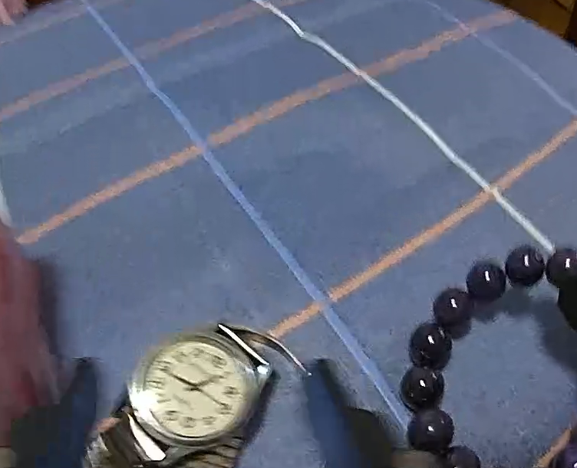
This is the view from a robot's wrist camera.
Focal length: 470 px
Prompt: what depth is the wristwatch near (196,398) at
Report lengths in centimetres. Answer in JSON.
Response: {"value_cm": 12.3}

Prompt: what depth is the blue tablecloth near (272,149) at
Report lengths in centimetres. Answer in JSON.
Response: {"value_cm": 20.0}

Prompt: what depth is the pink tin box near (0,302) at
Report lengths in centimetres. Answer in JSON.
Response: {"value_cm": 12.2}

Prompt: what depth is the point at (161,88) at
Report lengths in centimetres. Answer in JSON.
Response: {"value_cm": 22.6}

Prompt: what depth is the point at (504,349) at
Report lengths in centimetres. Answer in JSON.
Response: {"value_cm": 14.6}

